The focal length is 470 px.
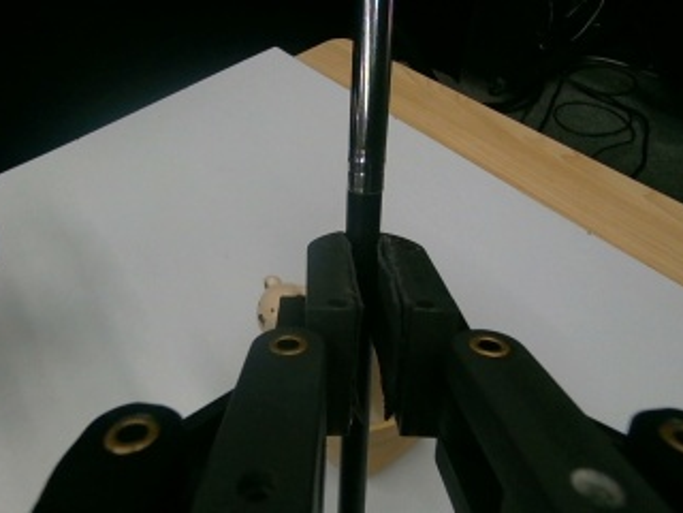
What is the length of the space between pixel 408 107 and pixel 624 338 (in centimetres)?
30.3

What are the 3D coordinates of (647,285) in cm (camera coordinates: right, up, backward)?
(20.0, -1.9, -31.1)

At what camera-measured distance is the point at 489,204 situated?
0.365 metres

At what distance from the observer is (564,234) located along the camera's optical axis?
34.3 cm

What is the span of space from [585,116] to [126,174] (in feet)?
4.988

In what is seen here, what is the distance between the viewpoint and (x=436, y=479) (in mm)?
243

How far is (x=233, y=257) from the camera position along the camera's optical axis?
1.141ft

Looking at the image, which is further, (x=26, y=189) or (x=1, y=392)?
(x=26, y=189)

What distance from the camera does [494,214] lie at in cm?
35.9

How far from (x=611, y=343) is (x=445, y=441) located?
10.13 inches

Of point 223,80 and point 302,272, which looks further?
point 223,80

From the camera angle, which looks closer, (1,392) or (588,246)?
(1,392)

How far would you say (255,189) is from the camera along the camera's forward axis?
395 millimetres

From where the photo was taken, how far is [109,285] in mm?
336

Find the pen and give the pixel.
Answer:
(368, 105)

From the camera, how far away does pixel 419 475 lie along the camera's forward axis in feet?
0.804

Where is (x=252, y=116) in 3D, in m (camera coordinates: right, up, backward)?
(-0.089, 0.140, -0.460)

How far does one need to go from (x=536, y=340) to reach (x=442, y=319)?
24.0cm

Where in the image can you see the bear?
(269, 306)
